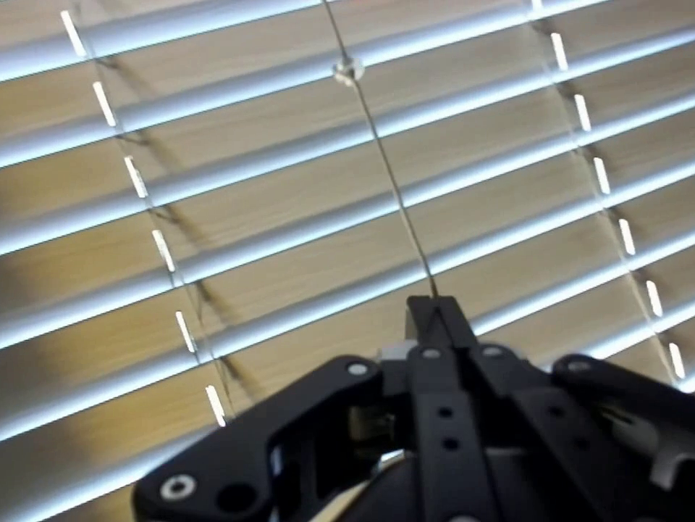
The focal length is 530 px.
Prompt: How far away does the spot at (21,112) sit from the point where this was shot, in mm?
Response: 290

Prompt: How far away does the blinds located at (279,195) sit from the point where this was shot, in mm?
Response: 315

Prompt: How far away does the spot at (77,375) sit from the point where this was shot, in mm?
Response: 279

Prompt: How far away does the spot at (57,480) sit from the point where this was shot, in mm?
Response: 272

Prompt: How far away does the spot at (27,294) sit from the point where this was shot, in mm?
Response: 280

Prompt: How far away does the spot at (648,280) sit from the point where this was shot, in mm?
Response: 362

